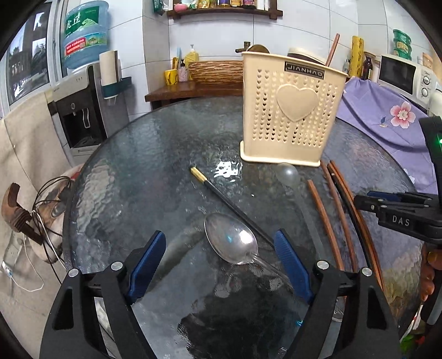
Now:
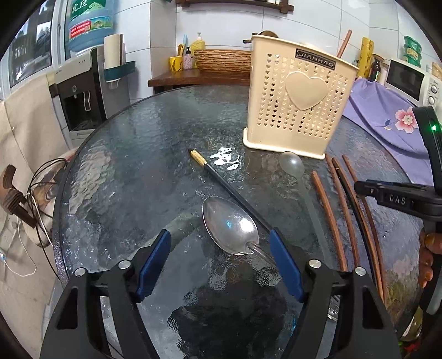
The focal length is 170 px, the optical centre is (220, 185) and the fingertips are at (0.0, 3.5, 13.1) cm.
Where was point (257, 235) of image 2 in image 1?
[256, 246]
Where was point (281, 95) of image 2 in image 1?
[273, 109]
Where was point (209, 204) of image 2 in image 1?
[210, 219]
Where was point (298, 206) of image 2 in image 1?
[295, 215]
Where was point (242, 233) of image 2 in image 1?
[242, 244]
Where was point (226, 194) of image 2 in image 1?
[226, 209]
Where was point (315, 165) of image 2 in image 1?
[311, 173]
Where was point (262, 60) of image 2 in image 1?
[252, 76]
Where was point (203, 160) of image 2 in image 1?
[203, 177]
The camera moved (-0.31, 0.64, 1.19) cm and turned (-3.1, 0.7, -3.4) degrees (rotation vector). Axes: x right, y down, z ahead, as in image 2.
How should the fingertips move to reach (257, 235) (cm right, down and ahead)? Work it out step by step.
In image 1: (256, 246)
Lens distortion: small
Corrected for the turn = (256, 246) rotated by (3.1, -0.7, 3.4) degrees = (250, 238)
Parallax in x = 250 − 257 = -7 px, too small to triangulate
Depth ≈ 13.4 cm
Right of the camera ≈ 3.0 cm
Down from the camera ≈ 4.1 cm
Offset = (right, down, depth) − fingertips = (3.0, 4.1, 13.4) − (0.0, 3.5, 13.1) = (3.0, 0.6, 0.3) cm
Between the fingers? maybe
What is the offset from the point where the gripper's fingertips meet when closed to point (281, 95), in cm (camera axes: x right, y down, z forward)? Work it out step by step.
In image 1: (273, 109)
Lens distortion: too large to triangulate
Depth ≈ 17.4 cm
Right of the camera ≈ 7.3 cm
Down from the camera ≈ -10.8 cm
Offset = (right, down, depth) − fingertips = (7.3, -10.8, 17.4) − (0.0, 3.5, 13.1) = (7.3, -14.3, 4.3) cm
Between the fingers? no
